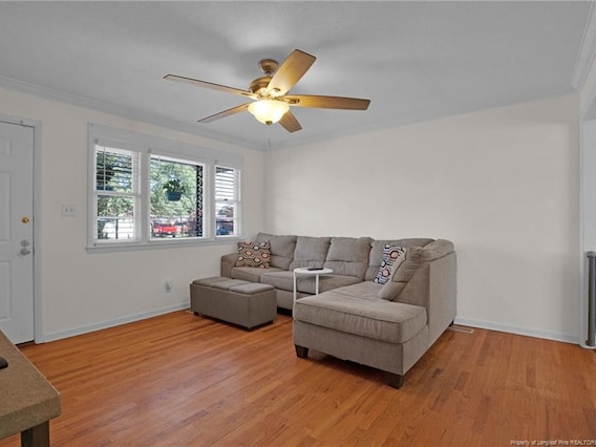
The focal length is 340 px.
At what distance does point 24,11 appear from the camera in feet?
6.76

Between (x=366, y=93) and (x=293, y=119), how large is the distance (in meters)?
0.91

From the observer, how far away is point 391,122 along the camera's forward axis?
4.36 metres

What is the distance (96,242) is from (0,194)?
96 centimetres

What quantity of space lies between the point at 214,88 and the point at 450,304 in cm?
307

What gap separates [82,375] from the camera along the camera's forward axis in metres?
2.58

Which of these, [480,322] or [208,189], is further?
[208,189]

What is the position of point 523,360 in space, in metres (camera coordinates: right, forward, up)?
(1.91, 2.94, -1.16)

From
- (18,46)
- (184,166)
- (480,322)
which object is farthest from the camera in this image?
(184,166)

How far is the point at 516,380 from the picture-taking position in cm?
258

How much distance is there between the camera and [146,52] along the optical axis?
2.58 metres

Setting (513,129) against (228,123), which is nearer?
(513,129)

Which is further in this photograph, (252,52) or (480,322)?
(480,322)

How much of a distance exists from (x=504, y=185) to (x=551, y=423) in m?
2.38

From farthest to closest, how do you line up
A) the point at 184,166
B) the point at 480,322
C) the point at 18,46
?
the point at 184,166
the point at 480,322
the point at 18,46

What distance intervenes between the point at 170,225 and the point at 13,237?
1.70 m

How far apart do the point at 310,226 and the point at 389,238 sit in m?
1.30

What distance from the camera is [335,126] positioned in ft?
15.1

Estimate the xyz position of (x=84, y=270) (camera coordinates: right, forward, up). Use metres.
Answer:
(-2.30, 3.58, -0.50)

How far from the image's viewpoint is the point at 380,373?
2716mm

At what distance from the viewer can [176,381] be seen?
2.50 meters

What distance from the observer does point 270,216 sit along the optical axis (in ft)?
18.9

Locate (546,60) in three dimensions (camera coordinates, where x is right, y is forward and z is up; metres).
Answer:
(2.00, 2.80, 1.31)
